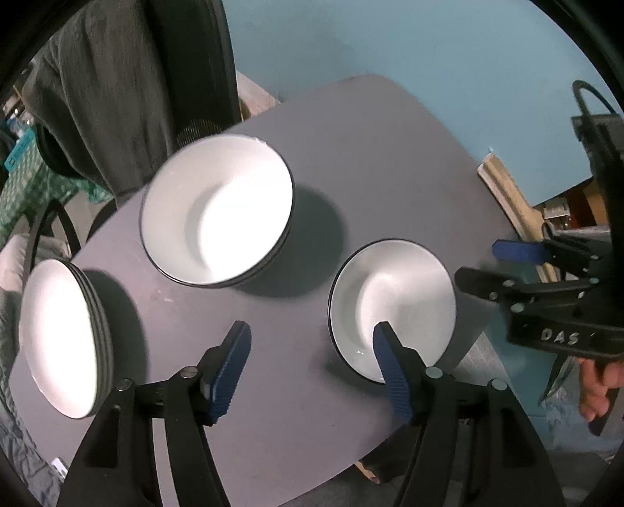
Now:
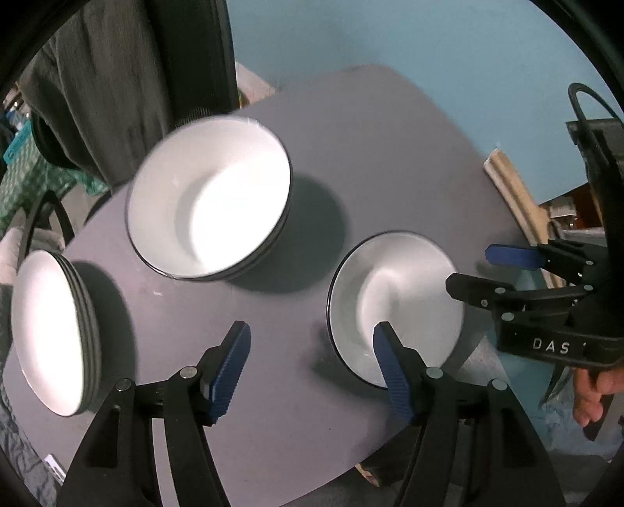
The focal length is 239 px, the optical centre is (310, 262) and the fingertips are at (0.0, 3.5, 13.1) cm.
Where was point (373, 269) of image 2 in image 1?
[371, 274]
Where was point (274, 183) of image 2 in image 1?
[277, 197]
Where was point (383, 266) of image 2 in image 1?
[380, 271]
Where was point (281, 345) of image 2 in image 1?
[287, 347]
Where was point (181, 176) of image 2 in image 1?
[190, 190]
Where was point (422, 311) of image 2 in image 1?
[419, 312]
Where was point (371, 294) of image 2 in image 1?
[369, 297]
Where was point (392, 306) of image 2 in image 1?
[390, 308]
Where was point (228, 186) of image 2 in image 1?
[233, 199]
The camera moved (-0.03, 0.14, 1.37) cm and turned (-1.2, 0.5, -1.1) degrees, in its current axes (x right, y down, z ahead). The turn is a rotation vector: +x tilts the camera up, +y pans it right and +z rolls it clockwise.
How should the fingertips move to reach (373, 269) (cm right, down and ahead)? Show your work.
In image 1: (371, 274)
Lens distortion: small
Corrected for the turn = (371, 274) rotated by (1.2, -0.5, 1.1) degrees = (369, 270)
Parallax in x = 369 − 373 = -4 px, too small to triangulate
Depth by eye ≈ 18.3 cm
Right of the camera ≈ 5.0 cm
Down from the camera ≈ 0.6 cm
Offset = (right, down, depth) − fingertips = (5.0, 0.6, 18.3) − (0.0, 3.5, 13.1) = (5.0, -2.9, 5.2) cm
Between the fingers? no
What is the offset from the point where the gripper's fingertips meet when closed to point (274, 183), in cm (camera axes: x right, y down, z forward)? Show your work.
In image 1: (277, 197)
Lens distortion: small
Corrected for the turn = (277, 197) rotated by (1.2, -0.5, 1.1) degrees = (276, 191)
Parallax in y = 191 − 183 = 8 px, too small to triangulate
Depth by eye ≈ 15.7 cm
Right of the camera ≈ -2.4 cm
Down from the camera ≈ -5.4 cm
Offset = (right, down, depth) − fingertips = (-2.4, -5.4, 15.7) − (0.0, 3.5, 13.1) = (-2.4, -8.9, 2.6) cm
Between the fingers? no
